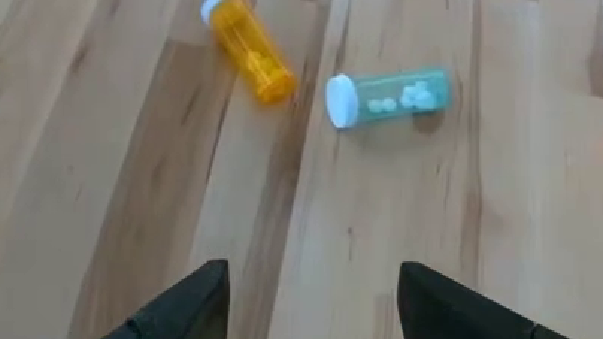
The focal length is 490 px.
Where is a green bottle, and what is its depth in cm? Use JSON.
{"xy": [390, 97], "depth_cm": 25.9}
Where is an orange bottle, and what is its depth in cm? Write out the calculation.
Pixel: (251, 44)
Edge pixels: (227, 60), (268, 35)
Size in the image = √((268 − 227)² + (60 − 35)²) = 48 px
Real size ≈ 2.6 cm
Distance = focal length × real size ÷ size in the image = 490 × 2.6 ÷ 48 = 26.5 cm
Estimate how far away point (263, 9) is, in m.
0.29
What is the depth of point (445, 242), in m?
0.25
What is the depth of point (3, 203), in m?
0.24
